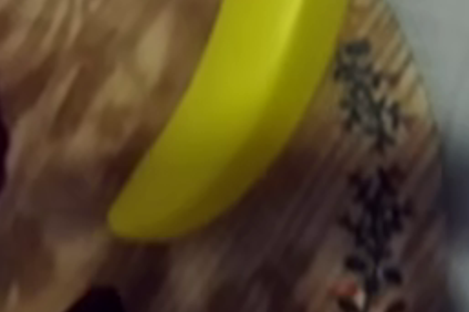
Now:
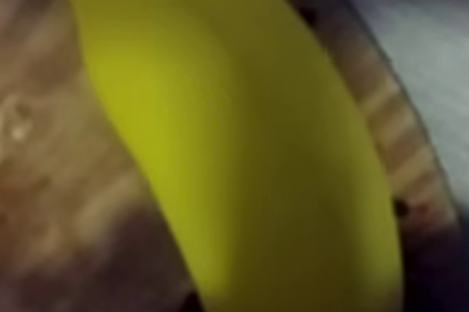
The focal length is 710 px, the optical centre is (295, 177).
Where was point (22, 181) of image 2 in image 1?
[96, 37]
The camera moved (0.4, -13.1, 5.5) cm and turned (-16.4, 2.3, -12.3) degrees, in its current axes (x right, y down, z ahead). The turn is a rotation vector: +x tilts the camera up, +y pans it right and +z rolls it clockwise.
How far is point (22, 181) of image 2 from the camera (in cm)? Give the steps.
Same point in image 1: (96, 37)
Lens distortion: too large to triangulate
Estimated depth ≈ 16.1 cm
